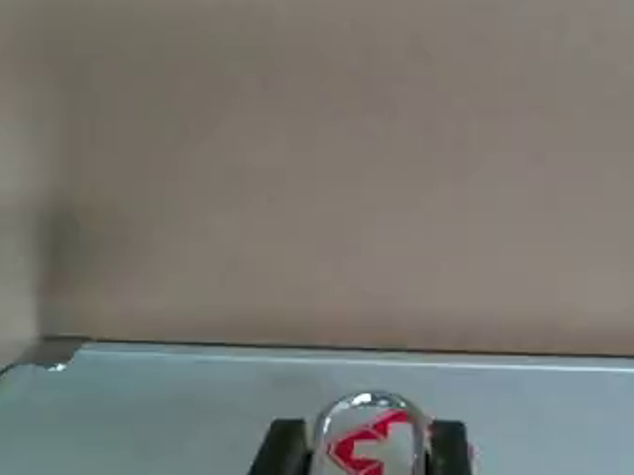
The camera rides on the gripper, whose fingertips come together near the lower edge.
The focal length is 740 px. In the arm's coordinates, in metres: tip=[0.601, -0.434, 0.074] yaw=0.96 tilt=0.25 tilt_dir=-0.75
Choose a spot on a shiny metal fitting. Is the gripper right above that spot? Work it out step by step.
Shiny metal fitting: pixel (375, 457)
Spot straight below the gripper: (371, 460)
Gap right in the image ≈ 0.000 m
Gap up in the image ≈ -0.009 m
Image right, in the arm's axes = (cos(yaw), sin(yaw)) = (cos(0.96), sin(0.96)) = (0.574, 0.819)
Image up, in the arm's axes = (-sin(yaw), cos(yaw)) = (-0.819, 0.574)
Move = gap right × image right + gap up × image up = 0.000 × (0.574, 0.819) + (-0.009) × (-0.819, 0.574) = (0.007, -0.005) m
New position = tip + move = (0.601, -0.434) + (0.007, -0.005) = (0.608, -0.439) m
Length of the move = √(0.007² + (-0.005)²) = 0.009 m
Lined up (within 0.02 m)? 0.009 < 0.02, so yes
